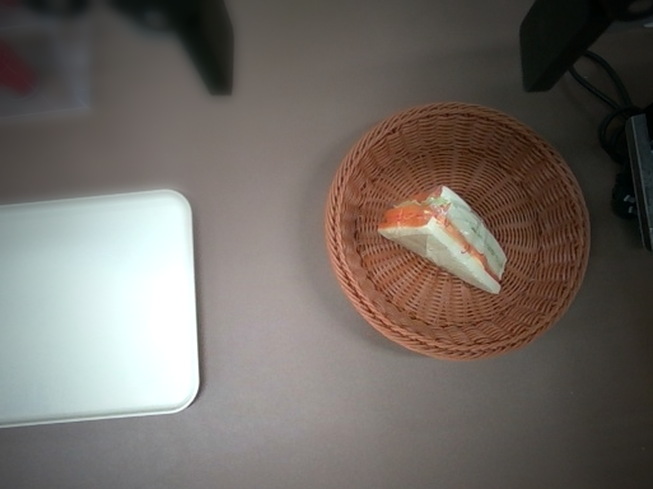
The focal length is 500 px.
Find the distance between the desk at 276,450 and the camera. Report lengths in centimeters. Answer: 55.3 centimetres.
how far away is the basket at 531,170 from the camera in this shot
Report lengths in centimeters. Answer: 59.4 centimetres.
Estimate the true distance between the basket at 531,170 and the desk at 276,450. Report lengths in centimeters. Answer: 44.1 centimetres.
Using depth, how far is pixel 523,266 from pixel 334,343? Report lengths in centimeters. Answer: 24.1 centimetres.
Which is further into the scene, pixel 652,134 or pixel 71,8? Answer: Pixel 652,134.
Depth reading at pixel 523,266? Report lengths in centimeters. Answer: 58.8 centimetres.
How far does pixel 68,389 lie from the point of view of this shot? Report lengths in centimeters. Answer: 56.3 centimetres.
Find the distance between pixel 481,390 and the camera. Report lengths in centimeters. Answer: 57.0 centimetres.
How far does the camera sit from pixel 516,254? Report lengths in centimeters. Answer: 59.2 centimetres.
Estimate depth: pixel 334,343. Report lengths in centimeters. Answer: 57.9 centimetres.
